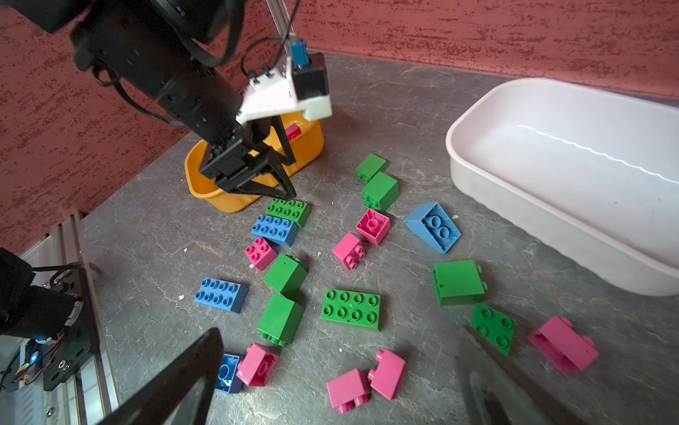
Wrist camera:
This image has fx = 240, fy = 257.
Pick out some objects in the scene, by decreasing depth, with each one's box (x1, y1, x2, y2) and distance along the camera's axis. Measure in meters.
green toy brick: [356, 153, 387, 183], 0.369 m
blue toy brick: [251, 215, 299, 248], 0.341 m
pink toy brick: [245, 237, 278, 271], 0.332 m
pink toy brick: [356, 209, 390, 245], 0.316 m
green toy brick: [362, 171, 399, 213], 0.316 m
blue toy brick: [194, 278, 248, 313], 0.315 m
green toy brick: [263, 254, 308, 298], 0.289 m
pink toy brick: [332, 232, 365, 270], 0.284 m
blue toy brick: [405, 202, 461, 253], 0.275 m
green toy brick: [257, 294, 304, 347], 0.260 m
green toy brick: [321, 289, 381, 330], 0.256 m
pink toy brick: [236, 344, 280, 387], 0.241 m
green toy brick: [433, 260, 487, 306], 0.231 m
green toy brick: [471, 304, 516, 356], 0.212 m
pink toy brick: [327, 369, 370, 415], 0.210 m
pink toy brick: [368, 350, 406, 401], 0.206 m
pink toy brick: [528, 317, 598, 373], 0.183 m

